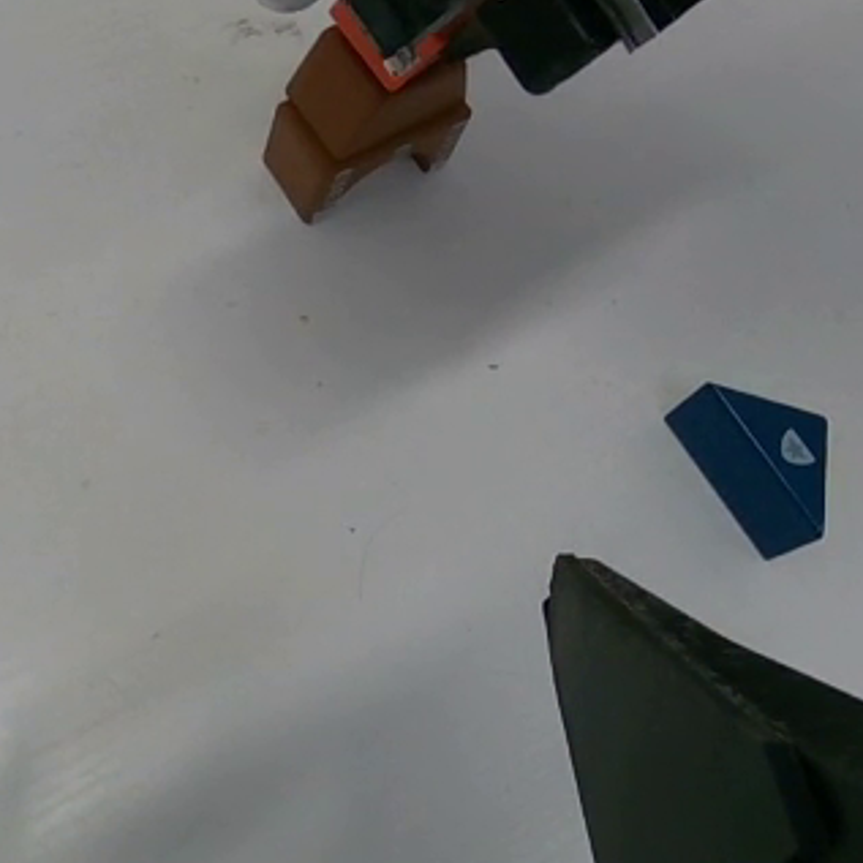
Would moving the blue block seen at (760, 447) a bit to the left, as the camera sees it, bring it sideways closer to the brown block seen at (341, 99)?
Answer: yes
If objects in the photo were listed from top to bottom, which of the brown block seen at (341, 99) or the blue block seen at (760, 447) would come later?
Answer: the blue block
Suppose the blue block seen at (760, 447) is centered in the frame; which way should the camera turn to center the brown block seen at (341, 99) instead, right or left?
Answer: left
